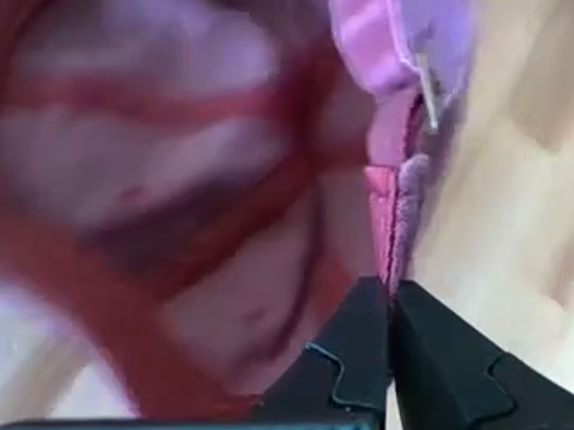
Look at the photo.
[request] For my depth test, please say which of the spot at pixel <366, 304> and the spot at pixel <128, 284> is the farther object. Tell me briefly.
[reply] That's the spot at pixel <128, 284>.
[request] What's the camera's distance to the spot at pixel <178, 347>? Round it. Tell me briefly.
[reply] It's about 0.21m away.
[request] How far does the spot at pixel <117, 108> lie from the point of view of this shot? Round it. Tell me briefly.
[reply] Roughly 0.20m from the viewpoint.
